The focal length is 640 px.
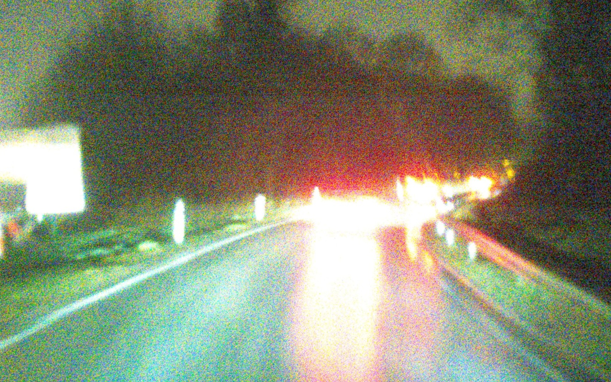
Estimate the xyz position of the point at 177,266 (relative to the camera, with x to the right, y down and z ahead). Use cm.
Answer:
(-260, 146, 1301)

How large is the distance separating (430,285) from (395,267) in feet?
6.70

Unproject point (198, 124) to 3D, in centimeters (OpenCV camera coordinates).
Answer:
(-768, -459, 4624)

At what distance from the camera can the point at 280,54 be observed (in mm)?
37806

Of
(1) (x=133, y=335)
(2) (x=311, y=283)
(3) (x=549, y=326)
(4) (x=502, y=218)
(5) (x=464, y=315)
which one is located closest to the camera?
(1) (x=133, y=335)

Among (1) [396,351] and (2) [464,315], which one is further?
(2) [464,315]

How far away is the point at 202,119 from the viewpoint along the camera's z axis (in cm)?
4626

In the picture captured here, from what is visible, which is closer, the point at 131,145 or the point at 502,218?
the point at 502,218

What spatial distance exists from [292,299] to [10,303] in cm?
376

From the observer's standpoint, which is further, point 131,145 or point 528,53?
point 131,145

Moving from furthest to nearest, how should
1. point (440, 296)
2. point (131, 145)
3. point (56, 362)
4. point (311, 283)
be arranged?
point (131, 145)
point (311, 283)
point (440, 296)
point (56, 362)

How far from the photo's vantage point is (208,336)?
22.0ft

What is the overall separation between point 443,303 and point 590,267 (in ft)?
23.6

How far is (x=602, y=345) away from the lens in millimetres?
6506

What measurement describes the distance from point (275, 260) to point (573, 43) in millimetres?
7035

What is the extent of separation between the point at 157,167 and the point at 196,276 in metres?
24.1

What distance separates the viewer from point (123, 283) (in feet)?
34.3

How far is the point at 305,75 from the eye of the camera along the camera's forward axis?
124 ft

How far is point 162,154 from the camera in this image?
3759 cm

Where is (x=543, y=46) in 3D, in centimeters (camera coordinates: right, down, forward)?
(576, -334, 1567)

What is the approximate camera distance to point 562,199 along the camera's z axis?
2222cm

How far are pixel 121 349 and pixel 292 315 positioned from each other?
242 cm

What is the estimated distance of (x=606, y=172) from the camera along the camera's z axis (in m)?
14.7
